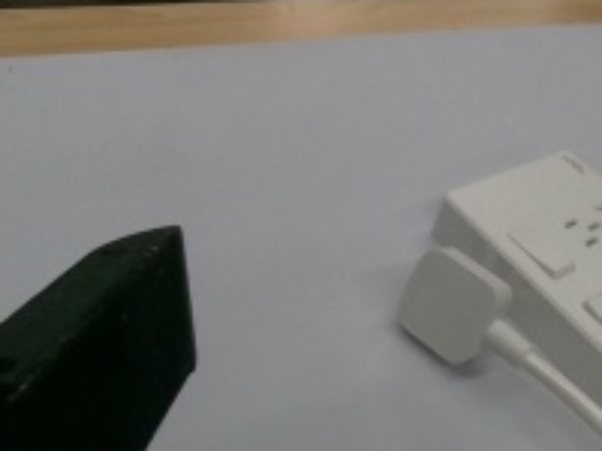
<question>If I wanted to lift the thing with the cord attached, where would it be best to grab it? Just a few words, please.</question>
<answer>By its body, not the cord</answer>
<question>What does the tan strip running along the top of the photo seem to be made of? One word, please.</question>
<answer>Wood</answer>
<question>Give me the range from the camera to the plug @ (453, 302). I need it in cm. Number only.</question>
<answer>23.9</answer>
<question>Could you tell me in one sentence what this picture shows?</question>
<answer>A white plug with a cable lies next to a white power strip on a pale grey surface, with a dark gripper finger at the lower left.</answer>
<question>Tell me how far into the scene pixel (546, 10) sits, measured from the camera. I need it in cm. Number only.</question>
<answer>55.4</answer>
